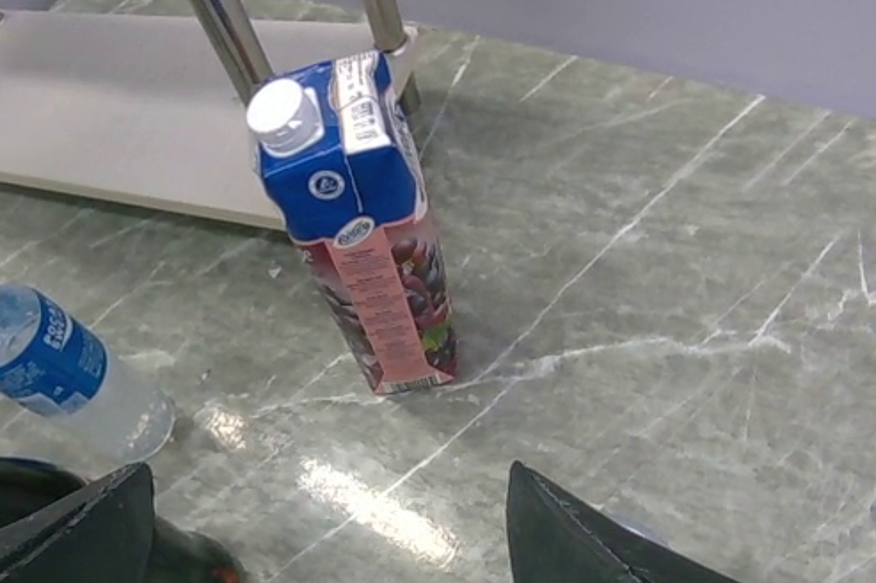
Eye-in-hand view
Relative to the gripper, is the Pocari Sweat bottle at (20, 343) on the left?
Yes
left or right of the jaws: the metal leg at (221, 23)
Left
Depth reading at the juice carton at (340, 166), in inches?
12.1 in
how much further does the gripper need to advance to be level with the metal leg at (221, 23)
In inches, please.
12.0 in
